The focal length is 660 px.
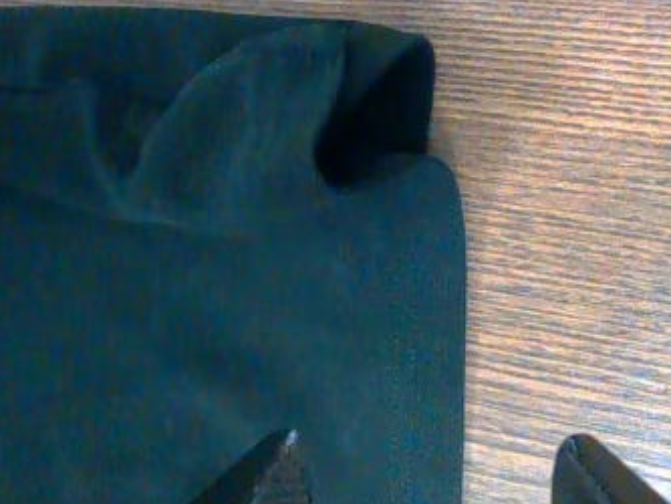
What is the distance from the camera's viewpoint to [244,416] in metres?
0.21

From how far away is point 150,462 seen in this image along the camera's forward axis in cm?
21.9

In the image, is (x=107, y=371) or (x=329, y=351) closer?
(x=329, y=351)

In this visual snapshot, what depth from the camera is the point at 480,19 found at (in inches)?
7.28

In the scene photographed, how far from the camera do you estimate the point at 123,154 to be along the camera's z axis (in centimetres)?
21.9

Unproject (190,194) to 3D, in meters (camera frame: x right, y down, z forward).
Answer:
(-0.042, -0.017, 0.203)

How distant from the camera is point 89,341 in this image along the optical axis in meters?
0.23

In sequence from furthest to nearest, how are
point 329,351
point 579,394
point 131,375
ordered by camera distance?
1. point 131,375
2. point 329,351
3. point 579,394

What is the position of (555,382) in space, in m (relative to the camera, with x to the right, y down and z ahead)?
(0.061, 0.036, 0.176)

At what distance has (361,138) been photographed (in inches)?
7.47

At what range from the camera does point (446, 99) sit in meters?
0.19

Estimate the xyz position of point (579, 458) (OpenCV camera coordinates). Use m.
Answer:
(0.032, 0.027, 0.082)

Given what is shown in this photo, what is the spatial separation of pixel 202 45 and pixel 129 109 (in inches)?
1.25

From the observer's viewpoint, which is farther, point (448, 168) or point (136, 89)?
point (136, 89)

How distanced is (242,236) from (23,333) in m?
0.09

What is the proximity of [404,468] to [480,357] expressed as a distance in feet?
0.13

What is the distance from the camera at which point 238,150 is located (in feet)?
0.62

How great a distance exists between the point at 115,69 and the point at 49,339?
0.09 metres

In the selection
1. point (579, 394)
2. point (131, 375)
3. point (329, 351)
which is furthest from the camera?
point (131, 375)

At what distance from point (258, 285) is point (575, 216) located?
9.5 cm

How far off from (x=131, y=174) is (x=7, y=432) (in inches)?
3.92

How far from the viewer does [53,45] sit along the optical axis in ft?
0.76
